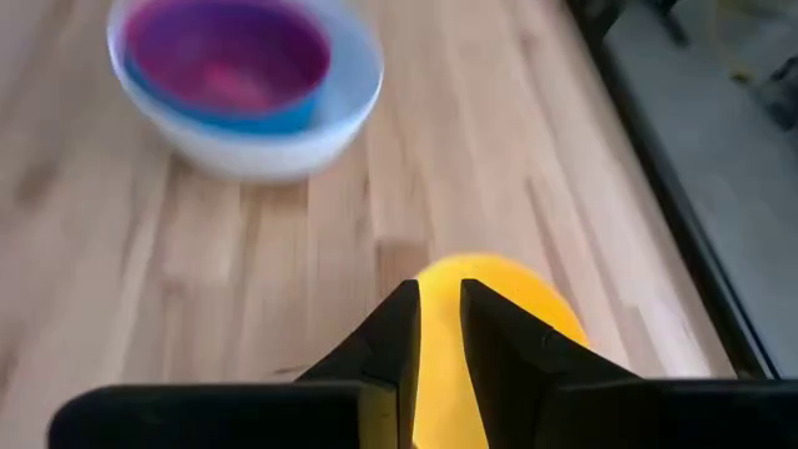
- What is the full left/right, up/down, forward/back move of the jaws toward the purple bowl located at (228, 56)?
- 13.9 centimetres to the left / 6.8 centimetres up / 22.5 centimetres forward
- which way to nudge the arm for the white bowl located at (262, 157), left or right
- left
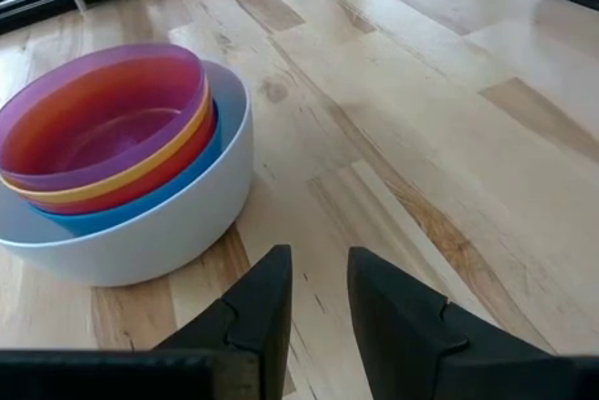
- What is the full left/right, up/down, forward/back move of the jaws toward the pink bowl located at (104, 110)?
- 12.8 centimetres to the left / 1.7 centimetres up / 17.9 centimetres forward
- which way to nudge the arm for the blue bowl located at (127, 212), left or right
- left
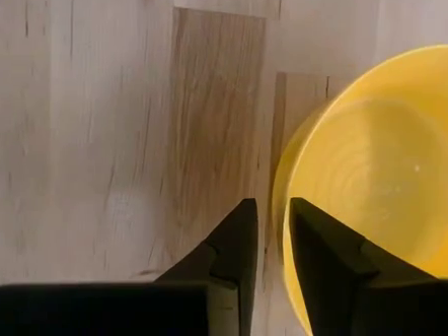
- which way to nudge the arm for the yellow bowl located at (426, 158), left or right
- right
